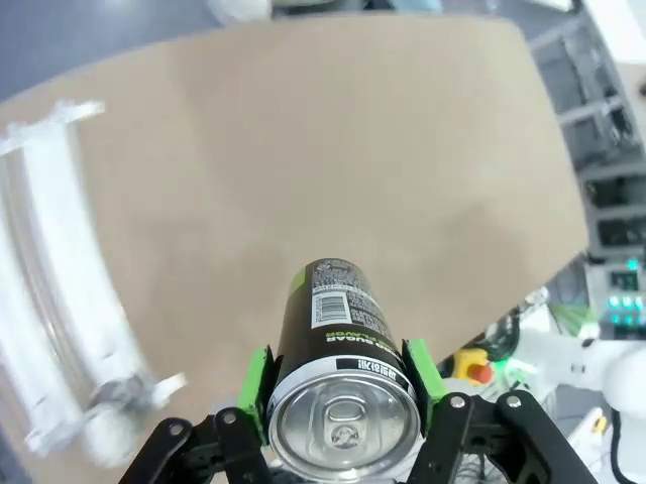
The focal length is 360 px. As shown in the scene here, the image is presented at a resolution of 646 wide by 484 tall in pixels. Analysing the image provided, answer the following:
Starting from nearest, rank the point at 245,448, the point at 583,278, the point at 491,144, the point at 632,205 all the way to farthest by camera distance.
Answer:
the point at 245,448, the point at 491,144, the point at 632,205, the point at 583,278

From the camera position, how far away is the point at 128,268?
39.1 centimetres

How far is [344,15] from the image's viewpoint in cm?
50.8

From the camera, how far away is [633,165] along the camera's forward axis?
185.5 cm

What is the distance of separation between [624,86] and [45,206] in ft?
8.094

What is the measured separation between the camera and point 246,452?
0.089 metres

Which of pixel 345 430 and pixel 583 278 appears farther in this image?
pixel 583 278

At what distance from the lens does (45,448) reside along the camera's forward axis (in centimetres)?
32.3

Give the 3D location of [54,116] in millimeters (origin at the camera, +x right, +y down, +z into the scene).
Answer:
(-353, -184, 346)

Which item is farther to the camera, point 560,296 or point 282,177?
point 560,296

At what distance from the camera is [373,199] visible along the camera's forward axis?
1.702ft

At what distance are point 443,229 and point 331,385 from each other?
0.502m

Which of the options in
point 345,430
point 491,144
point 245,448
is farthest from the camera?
point 491,144

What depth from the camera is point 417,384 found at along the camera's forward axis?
0.119 metres

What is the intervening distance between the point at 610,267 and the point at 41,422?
306.6 cm

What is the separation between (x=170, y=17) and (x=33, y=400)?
1.372m

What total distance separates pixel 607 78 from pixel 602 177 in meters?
1.441

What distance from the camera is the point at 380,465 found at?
0.381ft

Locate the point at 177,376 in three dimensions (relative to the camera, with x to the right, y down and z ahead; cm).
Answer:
(-19.0, 14.4, 40.9)

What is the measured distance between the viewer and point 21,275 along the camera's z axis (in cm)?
33.2

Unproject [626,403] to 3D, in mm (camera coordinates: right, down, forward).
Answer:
(540, 263, 471)

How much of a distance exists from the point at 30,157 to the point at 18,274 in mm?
146

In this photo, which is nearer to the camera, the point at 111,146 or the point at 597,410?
the point at 111,146
